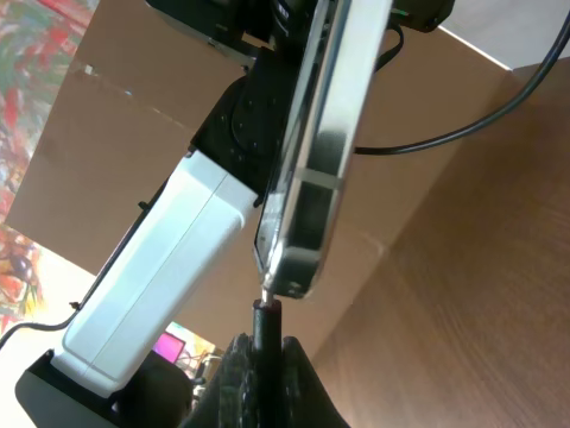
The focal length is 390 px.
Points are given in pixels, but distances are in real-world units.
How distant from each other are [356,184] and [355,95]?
0.757 metres

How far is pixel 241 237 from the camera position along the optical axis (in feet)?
2.706

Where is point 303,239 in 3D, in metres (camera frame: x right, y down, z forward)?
(0.002, 0.003, 0.052)

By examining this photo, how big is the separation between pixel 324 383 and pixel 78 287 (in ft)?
5.511

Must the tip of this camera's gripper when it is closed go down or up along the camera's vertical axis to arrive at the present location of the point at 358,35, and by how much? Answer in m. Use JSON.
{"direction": "up", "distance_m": 0.059}

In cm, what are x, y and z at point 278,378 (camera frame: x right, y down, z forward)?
(-0.1, 3.4, 8.0)

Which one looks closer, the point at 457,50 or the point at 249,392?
the point at 249,392

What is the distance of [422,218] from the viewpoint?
0.746 m

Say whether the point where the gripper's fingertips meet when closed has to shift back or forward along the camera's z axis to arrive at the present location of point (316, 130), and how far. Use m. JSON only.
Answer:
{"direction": "back", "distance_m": 0.043}

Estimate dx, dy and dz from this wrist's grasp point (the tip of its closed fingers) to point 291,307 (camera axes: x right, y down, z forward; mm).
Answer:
(17, 175, 776)

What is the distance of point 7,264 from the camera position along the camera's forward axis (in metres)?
1.957

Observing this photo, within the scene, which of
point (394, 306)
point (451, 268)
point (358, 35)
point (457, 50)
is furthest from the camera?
point (457, 50)

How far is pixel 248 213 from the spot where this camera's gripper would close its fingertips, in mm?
154

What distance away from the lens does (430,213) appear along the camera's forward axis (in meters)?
0.724

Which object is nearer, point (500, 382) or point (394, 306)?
point (500, 382)

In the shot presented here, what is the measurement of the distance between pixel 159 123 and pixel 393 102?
1.532 feet

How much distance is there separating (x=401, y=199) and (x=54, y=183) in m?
0.725

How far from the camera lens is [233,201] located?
9.41 inches

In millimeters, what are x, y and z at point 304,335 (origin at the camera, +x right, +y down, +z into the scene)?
(44, 277, 881)

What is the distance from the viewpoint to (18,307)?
1990 millimetres

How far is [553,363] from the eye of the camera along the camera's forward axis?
354 millimetres

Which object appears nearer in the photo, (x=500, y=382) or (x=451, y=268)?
(x=500, y=382)

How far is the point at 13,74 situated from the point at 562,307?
2.298 meters

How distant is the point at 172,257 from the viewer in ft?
0.813

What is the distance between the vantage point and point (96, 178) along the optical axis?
792 millimetres

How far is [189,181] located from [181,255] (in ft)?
0.160

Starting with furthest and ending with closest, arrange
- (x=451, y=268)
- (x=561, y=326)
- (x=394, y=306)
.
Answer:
(x=394, y=306), (x=451, y=268), (x=561, y=326)
